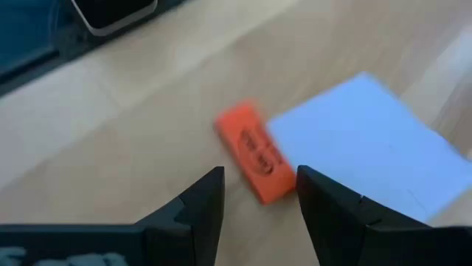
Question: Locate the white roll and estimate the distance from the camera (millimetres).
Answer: Not in view.

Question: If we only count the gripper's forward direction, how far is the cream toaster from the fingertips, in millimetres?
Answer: Cream toaster not found.

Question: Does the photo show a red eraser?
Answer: Yes.

